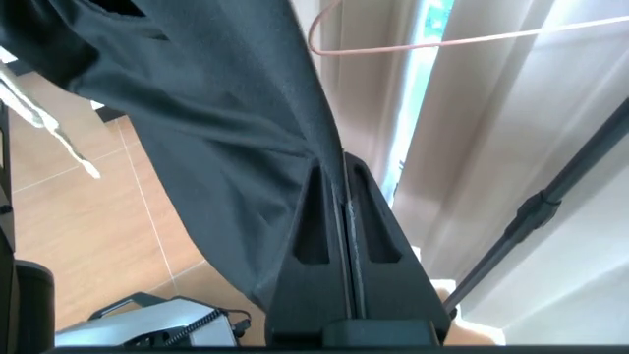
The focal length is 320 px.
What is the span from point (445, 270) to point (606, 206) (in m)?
0.635

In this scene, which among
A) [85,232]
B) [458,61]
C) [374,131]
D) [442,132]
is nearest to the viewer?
[458,61]

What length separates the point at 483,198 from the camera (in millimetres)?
770

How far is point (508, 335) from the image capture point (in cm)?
99.8

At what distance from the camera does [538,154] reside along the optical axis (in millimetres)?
638

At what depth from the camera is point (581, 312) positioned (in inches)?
27.89

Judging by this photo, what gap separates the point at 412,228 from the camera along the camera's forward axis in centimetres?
113.4

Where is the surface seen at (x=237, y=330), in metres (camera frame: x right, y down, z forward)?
(-0.208, 0.427, 0.879)

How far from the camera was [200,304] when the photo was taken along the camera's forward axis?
2.941 feet

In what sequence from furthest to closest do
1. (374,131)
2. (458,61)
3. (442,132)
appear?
(374,131), (442,132), (458,61)

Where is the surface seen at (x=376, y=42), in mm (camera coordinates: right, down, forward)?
(176, -367, 856)

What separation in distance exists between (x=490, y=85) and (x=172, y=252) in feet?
3.983

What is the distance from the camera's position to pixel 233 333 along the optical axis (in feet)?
2.794

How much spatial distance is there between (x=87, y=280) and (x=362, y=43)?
1290 mm

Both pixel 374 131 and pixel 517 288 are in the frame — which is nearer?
pixel 517 288

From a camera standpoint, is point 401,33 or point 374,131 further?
point 374,131

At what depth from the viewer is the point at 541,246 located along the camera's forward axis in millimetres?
656

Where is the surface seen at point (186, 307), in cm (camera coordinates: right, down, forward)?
(-35.6, 36.7, 89.2)

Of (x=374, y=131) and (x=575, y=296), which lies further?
(x=374, y=131)

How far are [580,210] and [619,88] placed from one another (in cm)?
21.2

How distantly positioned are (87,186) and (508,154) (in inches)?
66.43

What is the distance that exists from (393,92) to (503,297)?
2.142ft

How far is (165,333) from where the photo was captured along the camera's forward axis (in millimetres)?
858
